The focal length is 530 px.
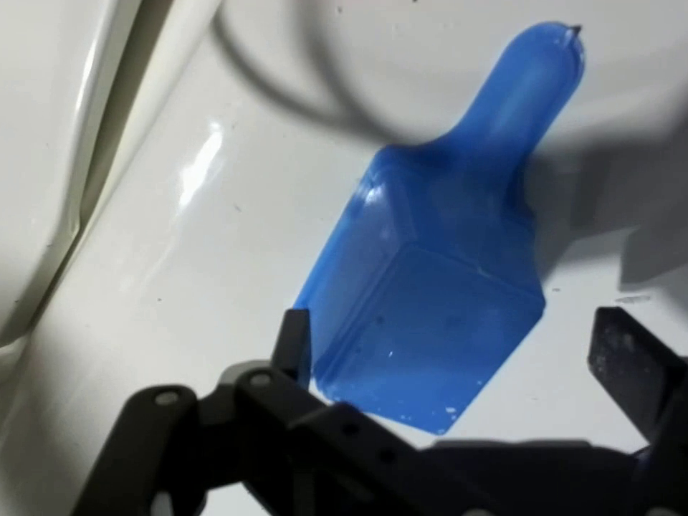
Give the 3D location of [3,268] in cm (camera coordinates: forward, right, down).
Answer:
(20.5, -13.1, 0.4)

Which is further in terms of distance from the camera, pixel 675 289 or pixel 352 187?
pixel 675 289

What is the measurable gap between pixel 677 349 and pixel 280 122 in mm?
178

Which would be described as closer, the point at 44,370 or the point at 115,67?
the point at 115,67

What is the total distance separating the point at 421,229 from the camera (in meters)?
0.139

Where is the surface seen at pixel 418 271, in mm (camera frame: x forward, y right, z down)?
(138, 20, 3)

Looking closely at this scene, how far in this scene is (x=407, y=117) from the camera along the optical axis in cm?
15.6

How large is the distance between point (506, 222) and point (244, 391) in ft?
0.318

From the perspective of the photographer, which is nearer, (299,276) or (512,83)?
(512,83)

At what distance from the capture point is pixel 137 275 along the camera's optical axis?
185 millimetres

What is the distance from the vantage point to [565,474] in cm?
8.8

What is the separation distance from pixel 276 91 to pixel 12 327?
0.151 m

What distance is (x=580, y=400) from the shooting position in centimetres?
22.1

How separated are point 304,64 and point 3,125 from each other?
11.3cm

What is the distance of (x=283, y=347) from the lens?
133mm

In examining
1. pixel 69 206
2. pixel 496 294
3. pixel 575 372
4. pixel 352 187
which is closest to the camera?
pixel 496 294

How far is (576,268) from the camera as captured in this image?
0.187 meters

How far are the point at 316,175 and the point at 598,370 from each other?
0.104m

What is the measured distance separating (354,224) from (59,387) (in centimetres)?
14.0

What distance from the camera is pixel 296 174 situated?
16.5 cm

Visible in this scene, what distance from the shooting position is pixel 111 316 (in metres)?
0.193

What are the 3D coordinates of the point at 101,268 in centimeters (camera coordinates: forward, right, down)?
(18.7, -8.5, 0.4)

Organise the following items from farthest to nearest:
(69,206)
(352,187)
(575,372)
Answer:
(575,372) → (69,206) → (352,187)
